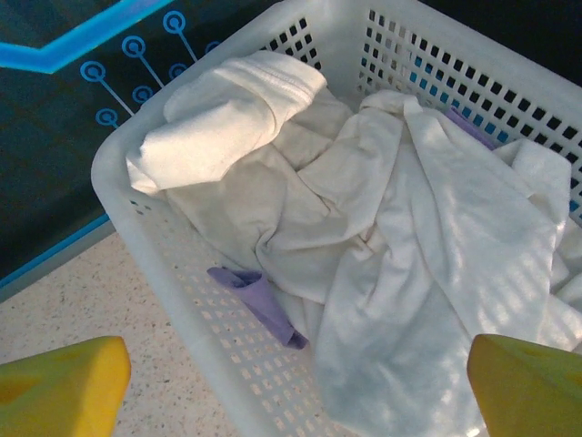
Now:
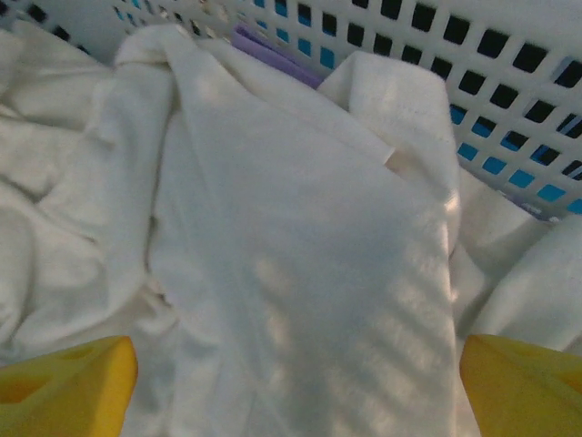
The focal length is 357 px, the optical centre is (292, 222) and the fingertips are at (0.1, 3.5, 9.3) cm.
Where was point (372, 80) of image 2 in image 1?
[530, 156]
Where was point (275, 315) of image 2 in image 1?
[459, 253]
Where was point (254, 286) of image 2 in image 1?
[451, 237]
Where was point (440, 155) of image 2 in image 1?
[560, 202]
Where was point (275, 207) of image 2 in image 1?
[465, 204]
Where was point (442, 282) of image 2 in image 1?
[548, 262]
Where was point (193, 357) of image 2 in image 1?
[391, 273]
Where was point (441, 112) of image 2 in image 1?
[566, 181]
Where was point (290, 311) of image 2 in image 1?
[466, 254]
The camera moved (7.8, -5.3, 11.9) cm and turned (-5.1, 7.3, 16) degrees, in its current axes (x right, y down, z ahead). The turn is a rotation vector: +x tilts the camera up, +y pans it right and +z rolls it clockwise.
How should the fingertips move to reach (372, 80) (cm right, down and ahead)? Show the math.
Same point in image 1: (530, 156)
Lens distortion: too large to triangulate
Depth by eye ~ 11.8 cm
Right of the camera = (x - centre x) * depth / focal length = (372 - 292) * 11.8 / 357 = 2.6 cm
Down from the camera = (y - centre y) * depth / focal length = (80 - 222) * 11.8 / 357 = -4.7 cm
From the fingertips = (right, down, depth) - fingertips = (2.6, -4.7, 11.8) - (0.1, 3.5, 9.3) = (2.5, -8.2, 2.5) cm
Between the fingers? no
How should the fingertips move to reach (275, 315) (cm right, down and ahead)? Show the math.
Same point in image 1: (459, 253)
Lens distortion: small
With the camera's turn undone = (459, 253) rotated by (5.1, -7.3, -16) degrees = (405, 182)
Parallax in y = 182 - 315 = -133 px
Pixels from centre = 182 - 222 = -40 px
Depth = (focal length * move down - pixels from centre * move ahead) / parallax = (357 * (-5.3) - (-40) * 11.9) / (-133) = (-1892.1 - (-476)) / (-133) = -1416.1 / (-133) = 10.6 cm
Right of the camera = (x - centre x) * depth / focal length = (275 - 292) * 10.6 / 357 = -0.5 cm
Down from the camera = (y - centre y) * depth / focal length = (315 - 222) * 10.6 / 357 = 2.8 cm
From the fingertips = (right, down, depth) - fingertips = (-0.5, 2.8, 10.6) - (0.1, 3.5, 9.3) = (-0.6, -0.7, 1.3) cm
Between the fingers? maybe
